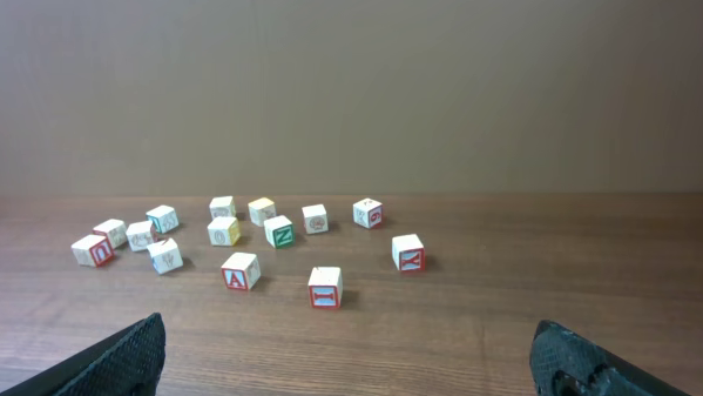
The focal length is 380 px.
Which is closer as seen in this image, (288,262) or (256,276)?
(256,276)

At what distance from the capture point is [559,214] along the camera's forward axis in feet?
1.714

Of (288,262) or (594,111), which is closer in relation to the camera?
(288,262)

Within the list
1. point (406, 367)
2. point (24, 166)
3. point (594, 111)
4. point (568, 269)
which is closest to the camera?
point (406, 367)

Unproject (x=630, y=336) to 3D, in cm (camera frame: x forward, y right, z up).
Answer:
(32.4, 23.9, -11.8)

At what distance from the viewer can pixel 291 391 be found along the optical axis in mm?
299

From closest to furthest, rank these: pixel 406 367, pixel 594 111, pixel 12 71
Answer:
pixel 406 367 → pixel 594 111 → pixel 12 71

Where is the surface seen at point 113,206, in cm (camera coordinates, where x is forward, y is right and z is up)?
(66.6, -42.2, -1.5)

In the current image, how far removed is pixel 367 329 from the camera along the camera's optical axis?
1.162 ft

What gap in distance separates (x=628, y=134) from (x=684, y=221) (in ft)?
0.442

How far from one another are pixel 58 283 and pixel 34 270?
0.063m

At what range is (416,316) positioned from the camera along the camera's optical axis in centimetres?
36.4

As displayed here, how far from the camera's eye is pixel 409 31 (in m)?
0.519

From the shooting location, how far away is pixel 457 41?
51.5cm

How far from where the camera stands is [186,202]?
2.156ft

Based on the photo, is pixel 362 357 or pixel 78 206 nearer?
pixel 362 357

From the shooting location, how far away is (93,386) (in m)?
0.069

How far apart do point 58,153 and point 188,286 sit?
0.471 metres

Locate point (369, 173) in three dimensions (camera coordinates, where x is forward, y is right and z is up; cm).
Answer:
(61.9, 2.9, 4.0)

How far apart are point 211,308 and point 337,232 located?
19.2 centimetres

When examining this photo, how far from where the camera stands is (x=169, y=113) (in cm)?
62.3

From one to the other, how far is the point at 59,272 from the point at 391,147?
0.486 m

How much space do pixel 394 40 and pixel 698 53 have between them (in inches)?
15.10
